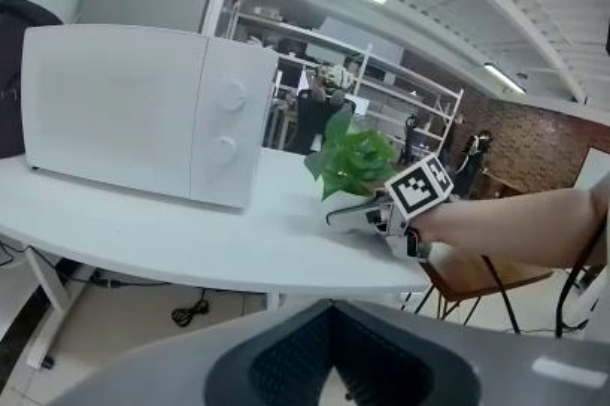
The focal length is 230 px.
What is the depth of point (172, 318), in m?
0.819
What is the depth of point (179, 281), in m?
0.223
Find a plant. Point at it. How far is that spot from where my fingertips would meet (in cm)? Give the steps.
Where the fingertips would meet: at (343, 295), depth ≈ 11.0 cm
Plant: at (355, 157), depth ≈ 34.7 cm
Forward = object depth − fingertip depth = 34.7 − 11.0 = 23.7 cm
Right of the fingertips ≈ 3.4 cm
Down from the fingertips ≈ -10.6 cm
Distance = √(forward² + right² + down²) = √(23.7² + 3.4² + (-10.6)²) = 26.2 cm
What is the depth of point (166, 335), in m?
0.744
